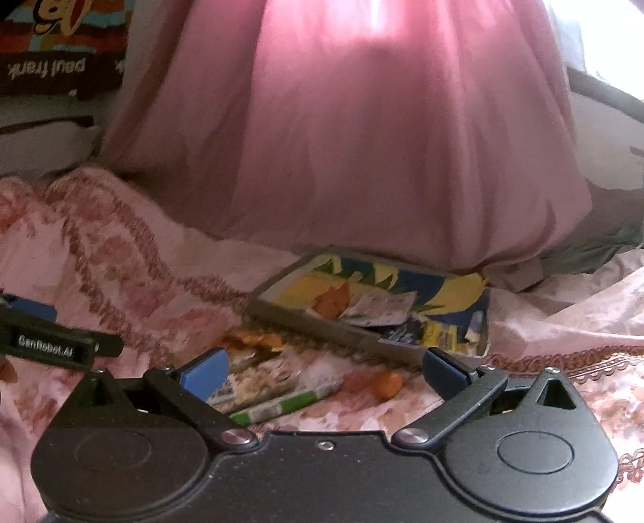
**Question:** How wide is the small orange snack at column 385, row 386 where the fingers would close on it? Report lengths in centimetres.
**Answer:** 3.7cm

**Question:** How much distance separates the camera from the small orange snack at column 385, row 386? Report lengths in centimetres.
**Answer:** 32.1cm

